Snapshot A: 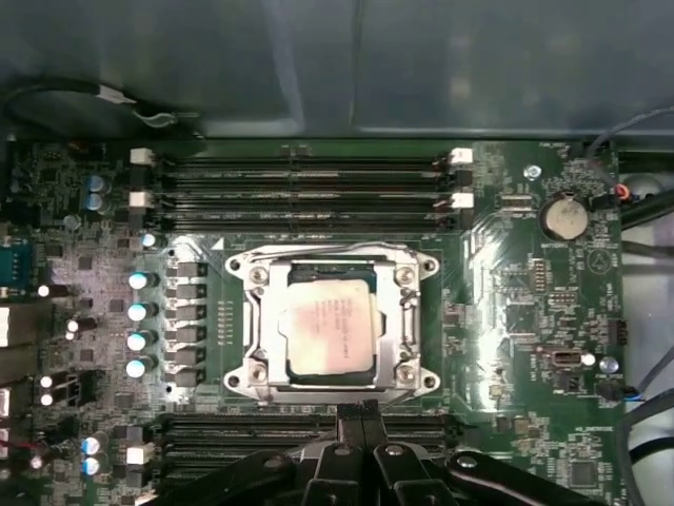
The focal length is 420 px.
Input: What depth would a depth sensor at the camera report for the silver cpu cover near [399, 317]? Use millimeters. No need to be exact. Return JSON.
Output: {"result_mm": 196}
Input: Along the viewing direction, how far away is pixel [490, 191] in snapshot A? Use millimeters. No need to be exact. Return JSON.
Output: {"result_mm": 206}
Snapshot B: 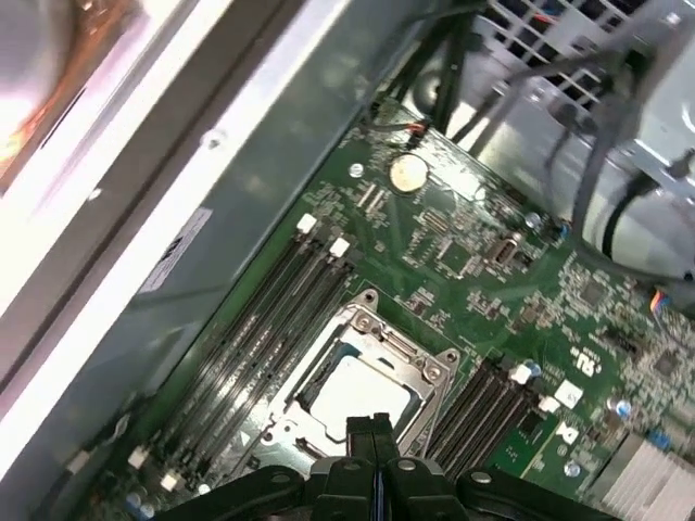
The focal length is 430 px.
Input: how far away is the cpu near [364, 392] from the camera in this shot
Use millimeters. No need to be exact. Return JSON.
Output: {"result_mm": 227}
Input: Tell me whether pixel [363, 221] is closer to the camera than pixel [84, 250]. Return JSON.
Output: {"result": false}
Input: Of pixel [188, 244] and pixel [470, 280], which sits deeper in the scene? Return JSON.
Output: {"result": "pixel [470, 280]"}
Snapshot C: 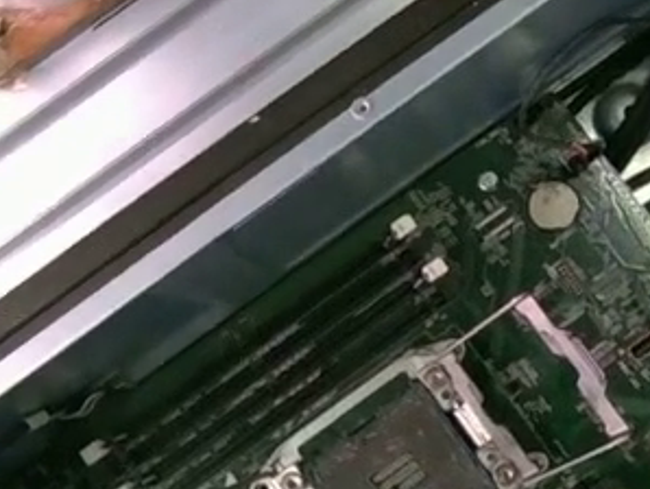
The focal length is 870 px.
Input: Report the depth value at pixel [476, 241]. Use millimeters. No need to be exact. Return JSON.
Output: {"result_mm": 347}
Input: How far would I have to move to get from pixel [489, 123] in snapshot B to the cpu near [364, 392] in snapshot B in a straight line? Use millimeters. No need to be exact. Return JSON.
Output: {"result_mm": 169}
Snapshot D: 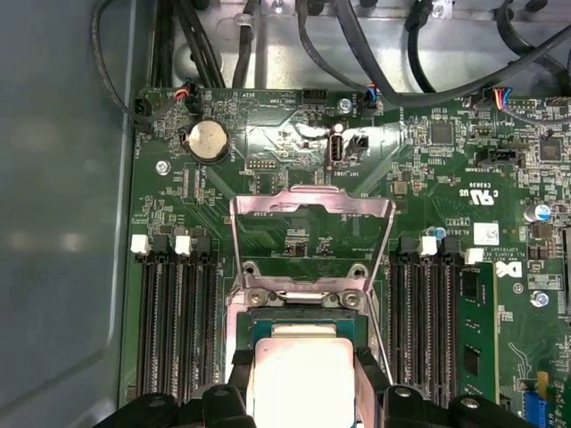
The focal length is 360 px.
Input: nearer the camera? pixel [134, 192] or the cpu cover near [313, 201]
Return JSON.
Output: {"result": "cpu cover near [313, 201]"}
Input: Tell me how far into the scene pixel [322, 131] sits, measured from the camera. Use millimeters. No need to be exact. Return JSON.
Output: {"result_mm": 187}
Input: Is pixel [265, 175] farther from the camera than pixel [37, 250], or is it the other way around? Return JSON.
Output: {"result": "pixel [265, 175]"}
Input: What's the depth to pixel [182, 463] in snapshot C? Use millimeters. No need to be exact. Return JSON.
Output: {"result_mm": 345}
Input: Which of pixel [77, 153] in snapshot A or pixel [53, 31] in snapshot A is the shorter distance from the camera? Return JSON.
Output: {"result": "pixel [53, 31] in snapshot A"}
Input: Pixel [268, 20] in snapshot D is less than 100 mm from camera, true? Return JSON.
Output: {"result": false}
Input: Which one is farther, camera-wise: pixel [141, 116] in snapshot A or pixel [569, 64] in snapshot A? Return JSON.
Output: {"result": "pixel [141, 116] in snapshot A"}
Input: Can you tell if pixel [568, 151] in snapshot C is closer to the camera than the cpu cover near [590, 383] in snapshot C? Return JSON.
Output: {"result": false}
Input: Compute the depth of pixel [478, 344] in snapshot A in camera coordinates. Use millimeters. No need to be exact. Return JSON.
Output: {"result_mm": 202}
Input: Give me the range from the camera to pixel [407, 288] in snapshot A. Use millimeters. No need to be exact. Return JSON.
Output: {"result_mm": 198}
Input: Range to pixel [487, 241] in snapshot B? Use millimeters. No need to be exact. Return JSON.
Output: {"result_mm": 237}
